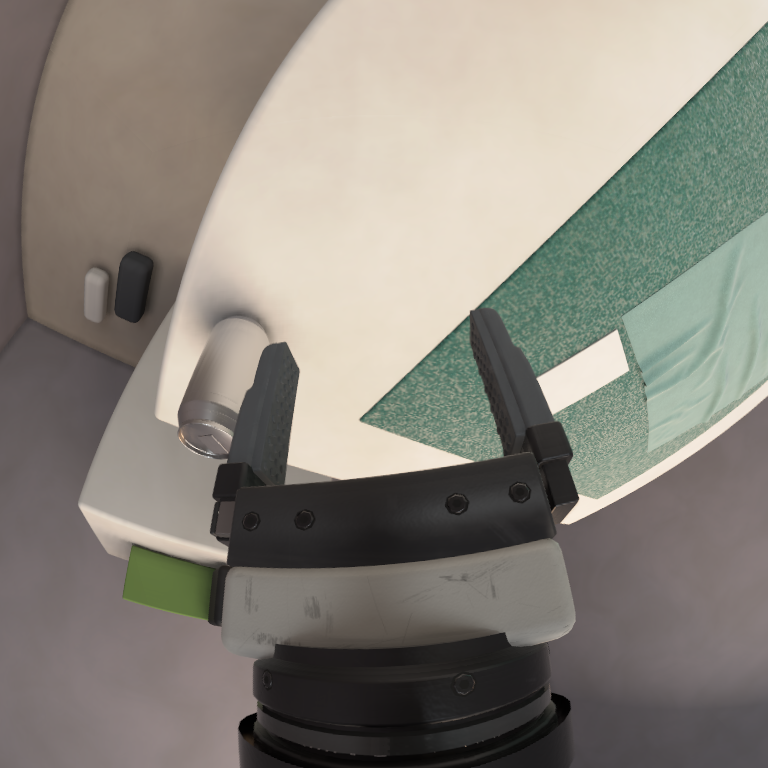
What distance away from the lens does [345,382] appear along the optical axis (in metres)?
0.360

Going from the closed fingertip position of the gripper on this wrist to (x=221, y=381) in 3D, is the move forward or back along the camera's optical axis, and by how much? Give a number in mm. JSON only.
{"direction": "forward", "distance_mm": 98}

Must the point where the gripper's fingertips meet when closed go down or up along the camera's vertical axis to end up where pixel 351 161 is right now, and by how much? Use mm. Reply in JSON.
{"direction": "up", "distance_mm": 134}

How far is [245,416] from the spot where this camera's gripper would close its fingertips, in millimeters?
57

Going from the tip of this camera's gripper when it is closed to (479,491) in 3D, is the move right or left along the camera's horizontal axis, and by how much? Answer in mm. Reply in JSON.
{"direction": "right", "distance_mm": 21}

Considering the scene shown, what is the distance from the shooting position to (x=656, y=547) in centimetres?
142.0

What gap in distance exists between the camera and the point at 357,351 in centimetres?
32.8

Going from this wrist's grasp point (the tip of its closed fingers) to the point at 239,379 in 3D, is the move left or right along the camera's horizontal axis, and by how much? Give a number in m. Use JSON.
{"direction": "left", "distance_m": 0.105}

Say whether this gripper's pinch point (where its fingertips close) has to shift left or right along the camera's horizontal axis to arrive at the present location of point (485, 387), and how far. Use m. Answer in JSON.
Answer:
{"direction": "right", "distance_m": 0.036}

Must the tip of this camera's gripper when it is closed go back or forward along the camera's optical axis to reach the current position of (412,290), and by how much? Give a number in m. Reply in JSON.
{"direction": "forward", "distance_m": 0.150}

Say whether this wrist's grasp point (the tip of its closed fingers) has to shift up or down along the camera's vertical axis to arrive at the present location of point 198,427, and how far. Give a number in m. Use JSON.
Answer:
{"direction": "down", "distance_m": 0.047}

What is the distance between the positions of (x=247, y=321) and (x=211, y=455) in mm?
117

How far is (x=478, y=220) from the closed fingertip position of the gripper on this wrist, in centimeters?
16.7

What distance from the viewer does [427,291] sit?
0.922ft

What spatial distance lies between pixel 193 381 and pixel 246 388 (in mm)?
42

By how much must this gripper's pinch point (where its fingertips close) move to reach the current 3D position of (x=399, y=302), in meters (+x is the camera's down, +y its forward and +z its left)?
(-0.053, 0.159, -0.015)

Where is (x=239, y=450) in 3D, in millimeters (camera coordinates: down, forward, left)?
(20, 94, 43)

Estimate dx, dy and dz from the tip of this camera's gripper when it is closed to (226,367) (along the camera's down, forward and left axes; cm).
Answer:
(0.4, 10.7, 11.5)

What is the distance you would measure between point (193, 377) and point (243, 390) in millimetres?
42

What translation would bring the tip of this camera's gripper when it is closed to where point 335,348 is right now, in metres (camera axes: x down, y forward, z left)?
(-0.017, 0.194, 0.045)
